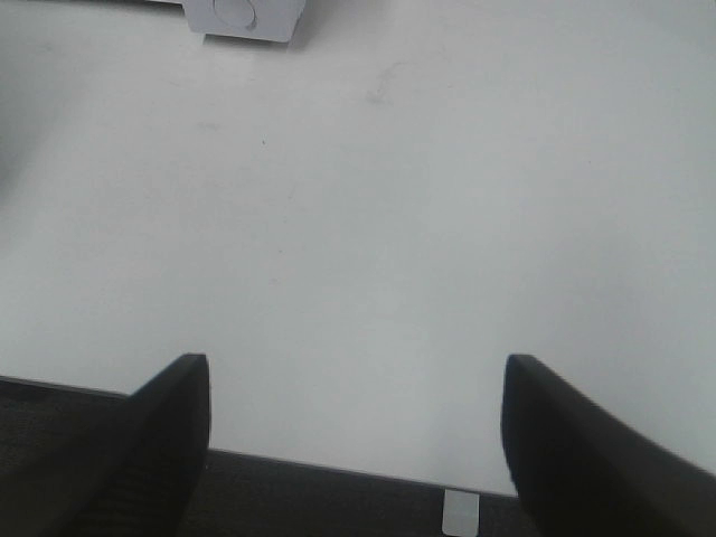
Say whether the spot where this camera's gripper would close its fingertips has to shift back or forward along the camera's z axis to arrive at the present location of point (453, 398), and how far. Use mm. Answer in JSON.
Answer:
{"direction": "forward", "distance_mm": 239}

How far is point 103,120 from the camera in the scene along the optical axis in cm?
46.9

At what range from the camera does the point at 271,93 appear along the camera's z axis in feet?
1.586

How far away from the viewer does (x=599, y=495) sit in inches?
3.21

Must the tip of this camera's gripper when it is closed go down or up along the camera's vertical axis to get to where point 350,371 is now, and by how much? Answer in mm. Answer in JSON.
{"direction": "down", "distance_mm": 51}

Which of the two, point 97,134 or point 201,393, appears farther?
point 97,134

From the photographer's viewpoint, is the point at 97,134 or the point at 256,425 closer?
the point at 256,425

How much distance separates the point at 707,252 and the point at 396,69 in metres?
0.287

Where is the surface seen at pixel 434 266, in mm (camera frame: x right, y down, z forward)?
(55, 14, 405)

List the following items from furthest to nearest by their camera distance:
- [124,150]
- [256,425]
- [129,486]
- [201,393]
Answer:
[124,150] > [256,425] > [201,393] > [129,486]

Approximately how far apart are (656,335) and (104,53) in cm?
50.3

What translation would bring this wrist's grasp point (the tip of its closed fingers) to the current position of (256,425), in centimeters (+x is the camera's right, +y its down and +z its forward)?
(-6.4, 8.1, 23.1)

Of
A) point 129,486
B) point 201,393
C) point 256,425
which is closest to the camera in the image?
point 129,486

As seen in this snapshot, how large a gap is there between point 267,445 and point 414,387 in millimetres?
99

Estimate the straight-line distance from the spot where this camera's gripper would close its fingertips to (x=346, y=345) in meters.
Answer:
0.259

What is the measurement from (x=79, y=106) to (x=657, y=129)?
1.588ft

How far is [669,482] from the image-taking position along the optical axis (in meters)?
0.074

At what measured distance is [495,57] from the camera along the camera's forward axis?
1.666 ft

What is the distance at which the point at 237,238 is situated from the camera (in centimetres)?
41.6

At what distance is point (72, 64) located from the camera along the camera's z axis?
1.634ft

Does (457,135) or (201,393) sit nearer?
(201,393)

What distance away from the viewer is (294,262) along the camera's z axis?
407 millimetres

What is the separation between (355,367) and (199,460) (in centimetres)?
26.3

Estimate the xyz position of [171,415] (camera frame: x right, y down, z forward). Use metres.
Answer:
(-0.031, 0.028, 0.094)

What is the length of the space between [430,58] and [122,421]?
0.473m

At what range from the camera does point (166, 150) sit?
455mm

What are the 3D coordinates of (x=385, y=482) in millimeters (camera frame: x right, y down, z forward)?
(16, 143, 341)
